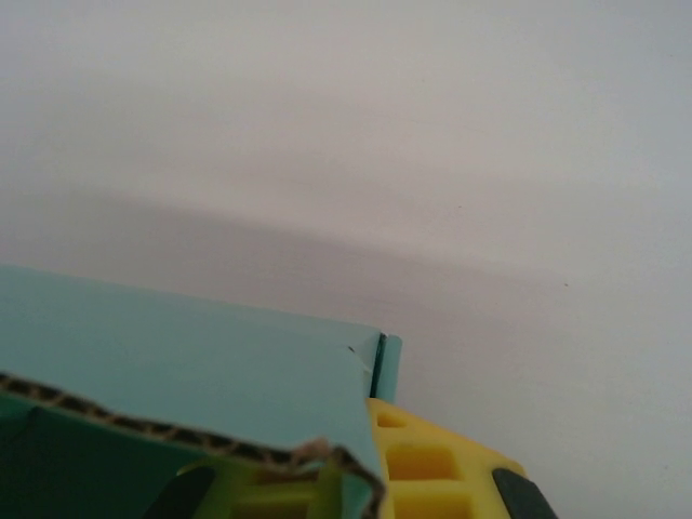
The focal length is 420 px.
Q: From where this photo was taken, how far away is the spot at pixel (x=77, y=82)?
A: 12.4 inches
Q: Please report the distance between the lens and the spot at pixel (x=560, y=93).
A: 10.6 inches
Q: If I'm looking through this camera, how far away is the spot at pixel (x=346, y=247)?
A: 8.6 inches
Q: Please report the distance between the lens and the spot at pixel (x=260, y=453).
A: 2.7 inches
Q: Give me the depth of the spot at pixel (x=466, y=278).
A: 8.0 inches
